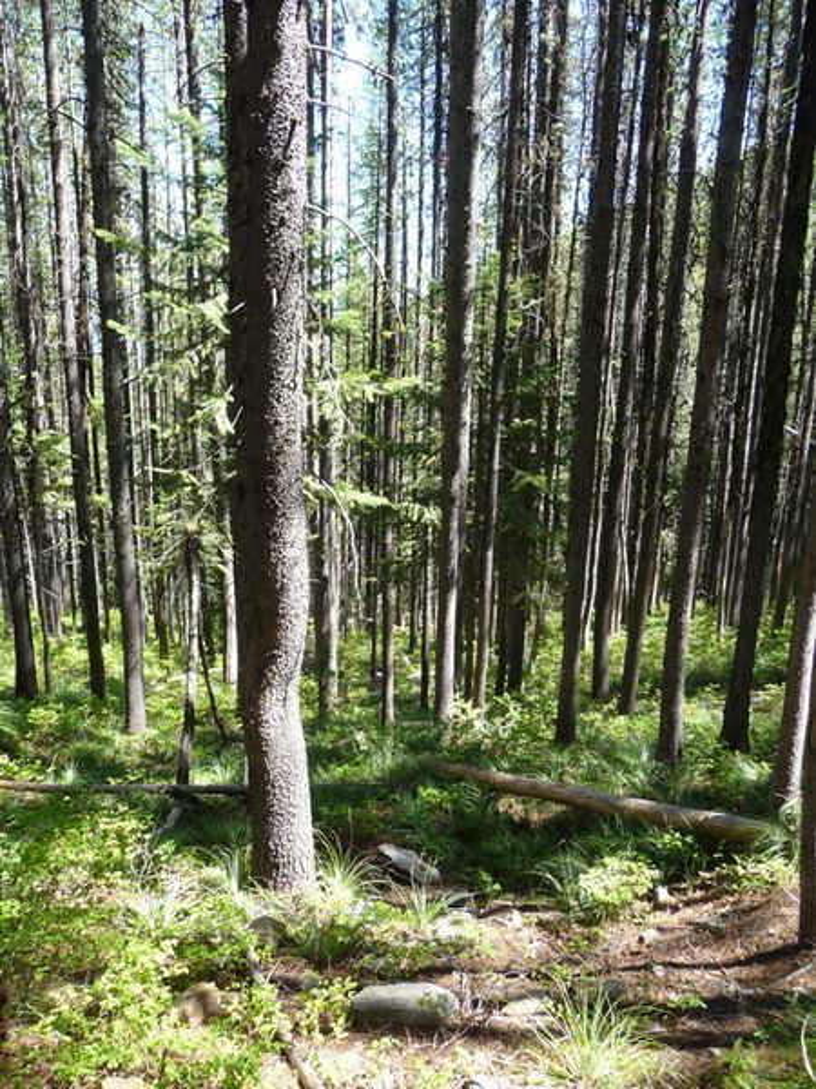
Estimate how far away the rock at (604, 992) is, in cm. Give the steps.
Edge pixels: (575, 993), (629, 989)
Real span ≈ 33.3 cm
Span in pixels = √((629 − 575)² + (993 − 989)²) = 54 px
Focal length ≈ 670 px
Depth = focal length × real span / span in pixels = 670 × 33.3 / 54 = 413.2 cm
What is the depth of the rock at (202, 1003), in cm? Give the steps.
Edge pixels: (174, 1003), (224, 1003)
Real span ≈ 28.1 cm
Span in pixels = 224 − 174 = 50 px
Depth = focal length × real span / span in pixels = 670 × 28.1 / 50 = 376.5 cm
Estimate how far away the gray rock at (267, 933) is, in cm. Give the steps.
Edge pixels: (265, 914), (265, 947)
Real span ≈ 22.3 cm
Span in pixels = 947 − 914 = 33 px
Depth = focal length × real span / span in pixels = 670 × 22.3 / 33 = 452.8 cm
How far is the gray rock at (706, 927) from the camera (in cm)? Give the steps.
Edge pixels: (690, 923), (727, 930)
Real span ≈ 28.2 cm
Span in pixels = √((727 − 690)² + (930 − 923)²) = 38 px
Depth = focal length × real span / span in pixels = 670 × 28.2 / 38 = 497.2 cm
